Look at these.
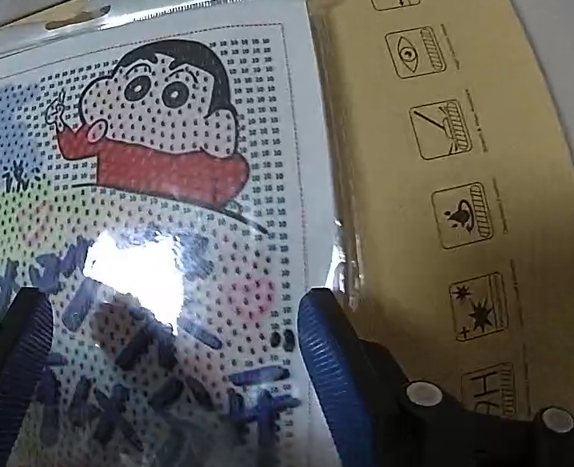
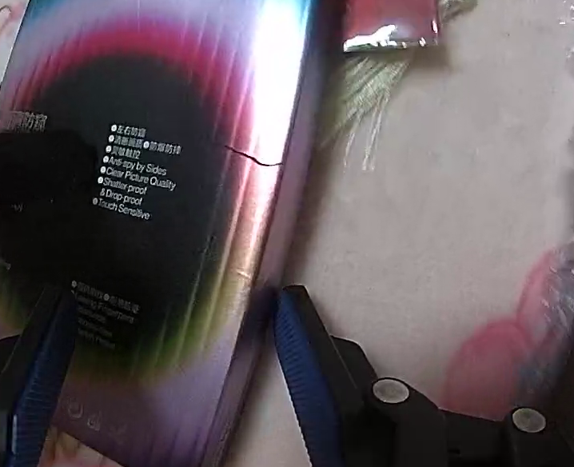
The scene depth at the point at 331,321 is 13.1 cm.
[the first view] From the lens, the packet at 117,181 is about 14.5 cm away.
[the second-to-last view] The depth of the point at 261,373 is 13.6 cm.
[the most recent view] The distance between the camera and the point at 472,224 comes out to 12.7 cm.
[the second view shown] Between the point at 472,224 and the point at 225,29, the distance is 8.2 cm.
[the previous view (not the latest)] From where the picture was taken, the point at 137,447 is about 13.7 cm away.
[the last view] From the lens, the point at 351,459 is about 7.3 cm away.
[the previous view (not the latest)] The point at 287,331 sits 13.6 cm from the camera.
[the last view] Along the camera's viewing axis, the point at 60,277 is 12.1 cm out.
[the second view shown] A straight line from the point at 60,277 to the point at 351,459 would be 8.9 cm long.
